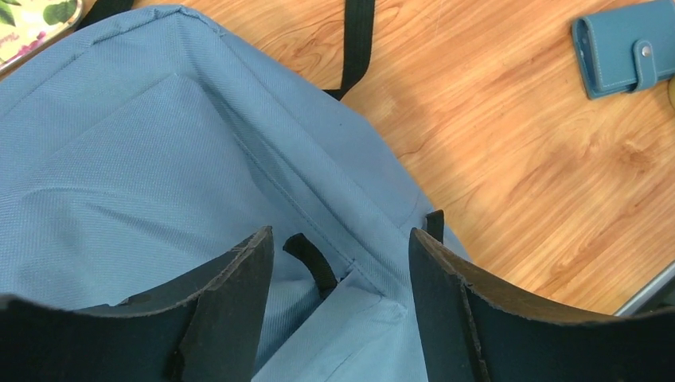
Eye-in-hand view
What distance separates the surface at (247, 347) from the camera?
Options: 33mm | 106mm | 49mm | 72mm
106mm
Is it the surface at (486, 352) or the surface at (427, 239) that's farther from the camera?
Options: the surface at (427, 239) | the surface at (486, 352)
the surface at (427, 239)
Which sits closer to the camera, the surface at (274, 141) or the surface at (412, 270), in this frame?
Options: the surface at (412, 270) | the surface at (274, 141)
the surface at (412, 270)
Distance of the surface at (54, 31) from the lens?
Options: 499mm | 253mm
253mm
